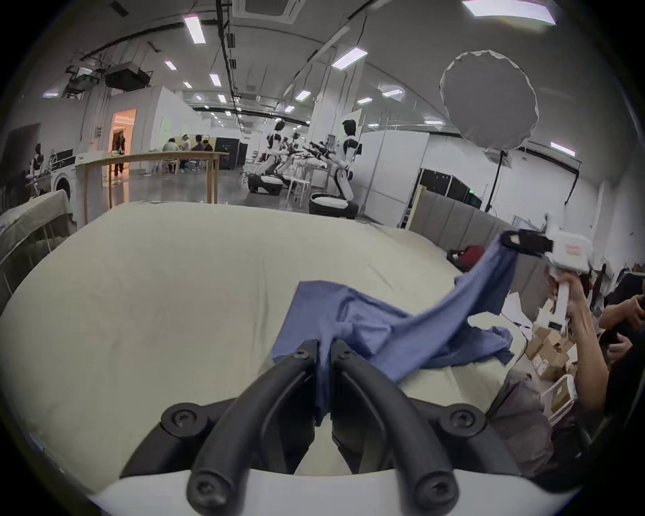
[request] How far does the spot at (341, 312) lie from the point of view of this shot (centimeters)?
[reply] 38.1 cm
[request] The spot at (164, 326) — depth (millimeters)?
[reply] 236 mm
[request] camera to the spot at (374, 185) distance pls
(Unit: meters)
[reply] 3.337 m
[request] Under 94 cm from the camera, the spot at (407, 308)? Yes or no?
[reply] Yes
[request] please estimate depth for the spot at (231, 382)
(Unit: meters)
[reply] 0.203 m
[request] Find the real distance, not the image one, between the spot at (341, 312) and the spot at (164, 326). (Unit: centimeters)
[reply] 33.7 cm
